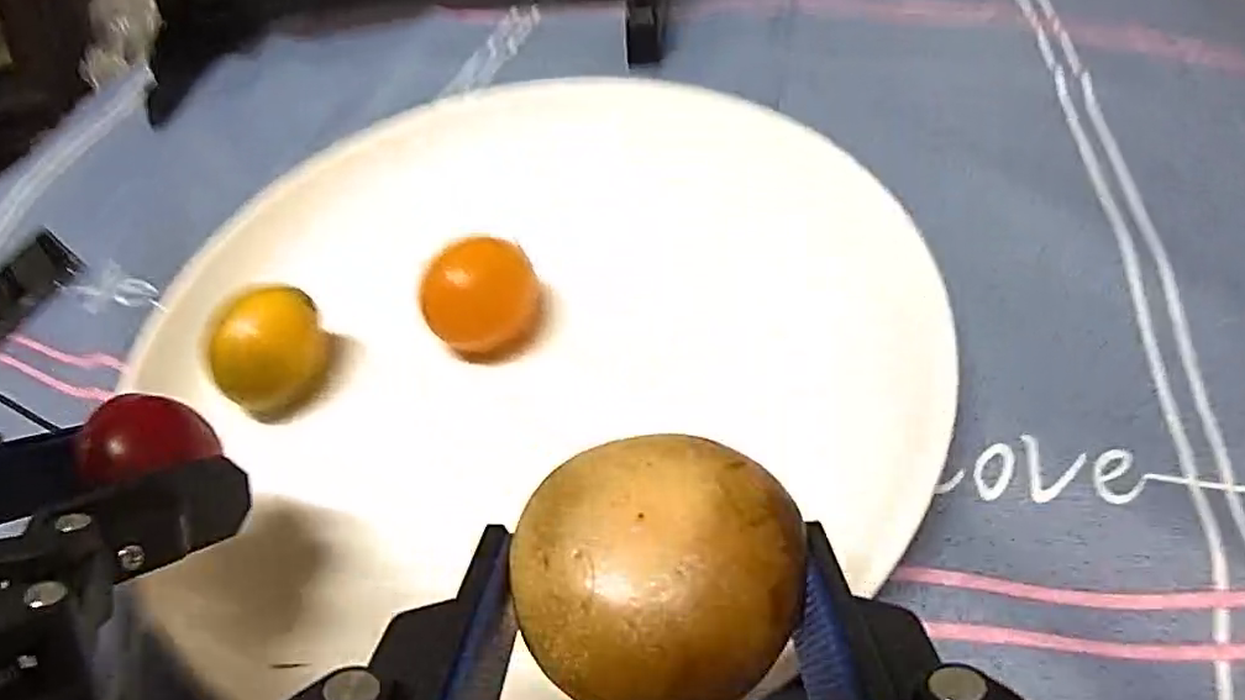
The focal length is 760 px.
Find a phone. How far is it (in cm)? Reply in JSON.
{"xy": [5, 300], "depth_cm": 29.3}
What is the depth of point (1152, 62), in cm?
31.9
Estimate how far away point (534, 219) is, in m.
0.275
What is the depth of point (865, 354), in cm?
20.5
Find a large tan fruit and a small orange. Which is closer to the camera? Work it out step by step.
Large tan fruit: pixel (657, 557), depth ≈ 9.7 cm
Small orange: pixel (479, 289), depth ≈ 21.8 cm
Compare the depths: 9.7 < 21.8
Closer: large tan fruit
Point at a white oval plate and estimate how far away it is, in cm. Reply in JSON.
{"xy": [740, 289], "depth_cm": 24.0}
